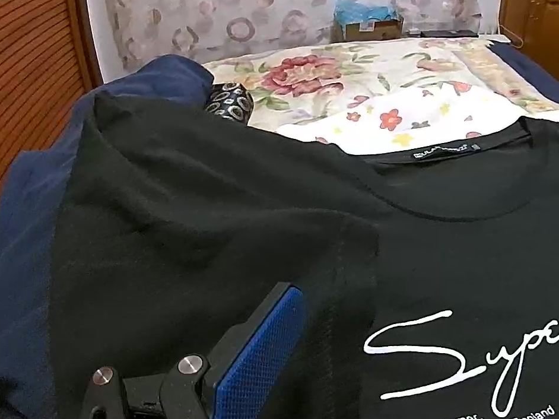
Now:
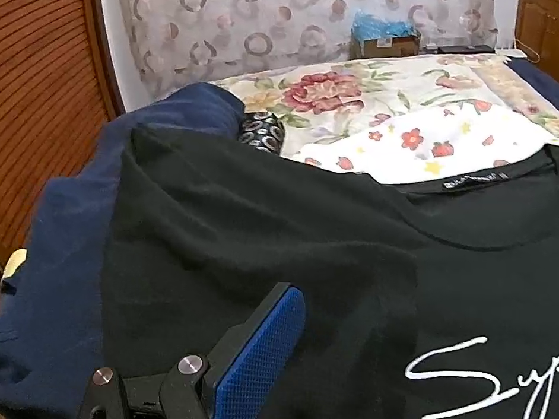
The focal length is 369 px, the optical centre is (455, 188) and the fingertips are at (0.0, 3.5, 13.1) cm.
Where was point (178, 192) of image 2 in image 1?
[135, 156]
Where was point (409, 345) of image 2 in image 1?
[367, 319]
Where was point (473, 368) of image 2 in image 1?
[436, 344]
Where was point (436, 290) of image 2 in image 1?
[399, 261]
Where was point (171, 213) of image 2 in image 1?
[127, 177]
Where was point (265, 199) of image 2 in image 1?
[227, 167]
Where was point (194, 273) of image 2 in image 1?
[146, 237]
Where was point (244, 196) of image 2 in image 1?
[204, 163]
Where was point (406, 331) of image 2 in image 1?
[365, 303]
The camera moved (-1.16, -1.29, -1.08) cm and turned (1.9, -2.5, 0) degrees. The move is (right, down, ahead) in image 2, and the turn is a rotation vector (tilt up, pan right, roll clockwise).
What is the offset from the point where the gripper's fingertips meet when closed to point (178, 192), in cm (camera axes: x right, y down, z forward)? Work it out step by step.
Same point in image 1: (135, 156)
Lens distortion: too large to triangulate
Depth by eye ≈ 15.0 cm
Right of the camera ≈ -14.2 cm
Down from the camera ≈ 0.2 cm
From the fingertips = (right, down, depth) - fingertips = (-14.2, 0.2, 15.0) - (0.0, 3.5, 13.1) = (-14.2, -3.3, 1.9) cm
Would the fingertips close on that exact spot? no
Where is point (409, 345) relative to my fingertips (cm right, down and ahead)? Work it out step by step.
Same point in image 1: (367, 319)
Lens distortion: too large to triangulate
Depth by eye ≈ 18.3 cm
Right of the camera ≈ -2.5 cm
Down from the camera ≈ 8.4 cm
From the fingertips = (right, down, depth) - fingertips = (-2.5, 8.4, 18.3) - (0.0, 3.5, 13.1) = (-2.5, 4.9, 5.2) cm
Would the fingertips close on that exact spot? no
